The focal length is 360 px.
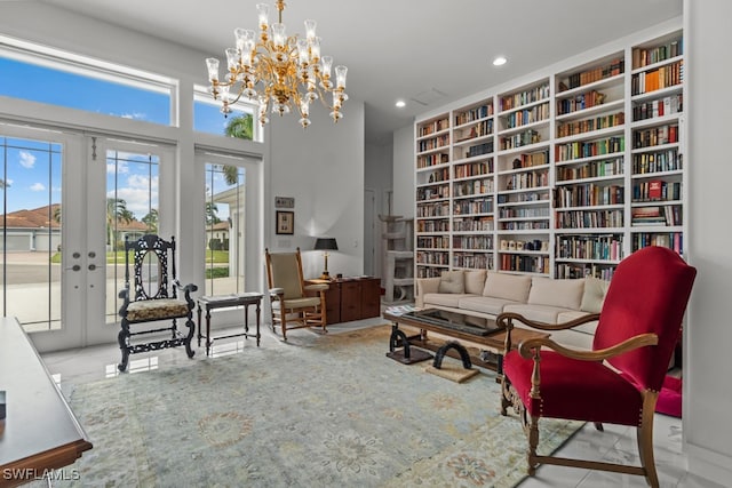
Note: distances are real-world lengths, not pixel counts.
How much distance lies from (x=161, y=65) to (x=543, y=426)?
517 cm

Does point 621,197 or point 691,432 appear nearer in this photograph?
point 691,432

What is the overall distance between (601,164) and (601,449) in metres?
3.48

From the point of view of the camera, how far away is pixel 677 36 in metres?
3.77

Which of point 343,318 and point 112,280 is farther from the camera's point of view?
point 343,318

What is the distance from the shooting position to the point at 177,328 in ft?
14.7

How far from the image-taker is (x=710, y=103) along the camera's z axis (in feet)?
6.16

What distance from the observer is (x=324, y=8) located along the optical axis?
11.9 ft

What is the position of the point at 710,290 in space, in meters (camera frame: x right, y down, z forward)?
(1.78, 0.24, 1.87)

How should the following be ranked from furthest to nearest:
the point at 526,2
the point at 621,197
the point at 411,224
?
the point at 411,224 → the point at 621,197 → the point at 526,2

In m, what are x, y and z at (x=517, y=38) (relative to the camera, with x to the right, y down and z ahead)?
(1.73, -2.35, 4.15)

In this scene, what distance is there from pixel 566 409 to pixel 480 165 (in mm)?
4505

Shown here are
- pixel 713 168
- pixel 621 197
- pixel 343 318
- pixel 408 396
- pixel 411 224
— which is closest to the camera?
pixel 713 168

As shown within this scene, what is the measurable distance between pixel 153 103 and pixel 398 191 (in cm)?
445

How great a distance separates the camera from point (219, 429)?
7.43 feet

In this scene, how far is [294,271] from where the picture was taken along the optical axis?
485 cm

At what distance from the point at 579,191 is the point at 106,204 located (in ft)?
18.4

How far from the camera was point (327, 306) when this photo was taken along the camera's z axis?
510 centimetres

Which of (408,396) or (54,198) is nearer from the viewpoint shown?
(408,396)

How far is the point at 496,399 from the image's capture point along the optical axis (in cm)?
272

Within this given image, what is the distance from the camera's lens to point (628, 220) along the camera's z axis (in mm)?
4074

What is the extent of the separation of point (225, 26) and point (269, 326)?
3635 millimetres

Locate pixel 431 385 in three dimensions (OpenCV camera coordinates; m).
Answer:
(0.54, 1.15, 2.96)
